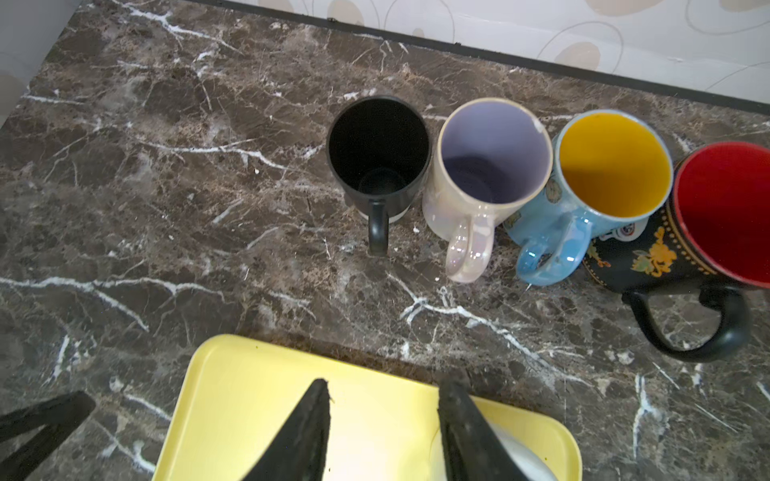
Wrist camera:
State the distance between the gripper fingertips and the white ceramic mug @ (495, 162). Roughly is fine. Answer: 0.24m
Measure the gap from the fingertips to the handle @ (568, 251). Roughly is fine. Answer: 0.18m
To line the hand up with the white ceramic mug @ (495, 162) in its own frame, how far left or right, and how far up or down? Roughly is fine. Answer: right by 0.11m, up by 0.03m
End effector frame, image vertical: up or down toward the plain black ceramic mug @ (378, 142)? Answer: up
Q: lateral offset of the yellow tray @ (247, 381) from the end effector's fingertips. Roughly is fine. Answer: left by 0.14m
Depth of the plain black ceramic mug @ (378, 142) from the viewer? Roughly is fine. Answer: 0.28m
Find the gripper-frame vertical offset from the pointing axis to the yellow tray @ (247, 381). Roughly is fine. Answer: down by 0.16m
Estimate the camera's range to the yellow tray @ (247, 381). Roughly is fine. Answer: 0.27m
